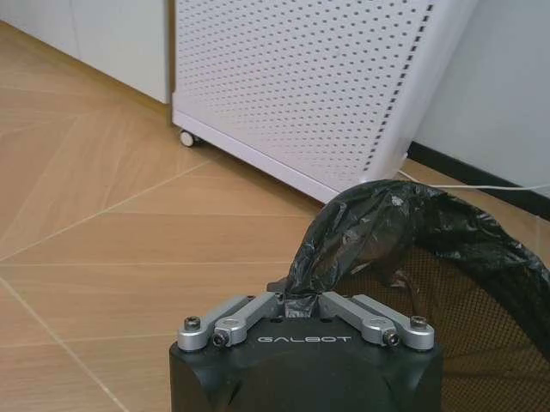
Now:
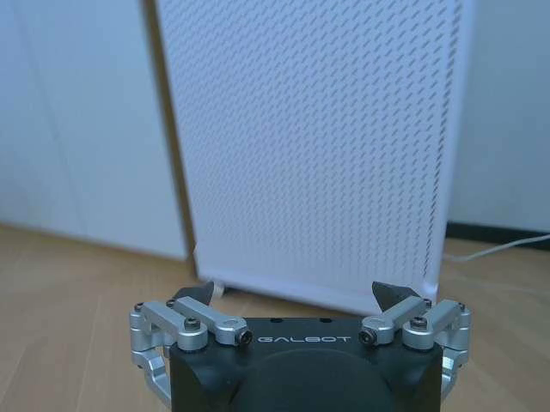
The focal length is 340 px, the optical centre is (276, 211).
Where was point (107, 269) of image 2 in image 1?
[93, 99]
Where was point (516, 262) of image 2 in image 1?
[472, 199]
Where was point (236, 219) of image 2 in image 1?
[212, 72]
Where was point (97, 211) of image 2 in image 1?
[90, 37]
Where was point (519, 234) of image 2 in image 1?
[489, 179]
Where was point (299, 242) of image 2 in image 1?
[262, 108]
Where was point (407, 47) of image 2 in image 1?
out of view
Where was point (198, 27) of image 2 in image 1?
out of view
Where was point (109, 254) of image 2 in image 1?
[99, 87]
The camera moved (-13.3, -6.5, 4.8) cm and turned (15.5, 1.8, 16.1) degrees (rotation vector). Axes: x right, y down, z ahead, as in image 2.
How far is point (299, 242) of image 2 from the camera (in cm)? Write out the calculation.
Same point in image 1: (262, 108)
Lens distortion: small
Without the rotation = (262, 108) rotated by (-15.5, -1.8, -16.1) degrees = (238, 211)
Shift in x = 238 - 299 = -61 px
Pixels from centre = 238 - 276 = -38 px
Depth = (focal length · move right - pixels from centre · move ahead) / shift = (340 · (-13.3) - (-38) · 4.8) / (-61) = (-4522 - (-182.4)) / (-61) = -4339.6 / (-61) = 71.1 cm
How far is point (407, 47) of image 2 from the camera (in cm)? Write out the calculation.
Same point in image 1: out of view, so can't triangulate
Depth ≈ 48.8 cm
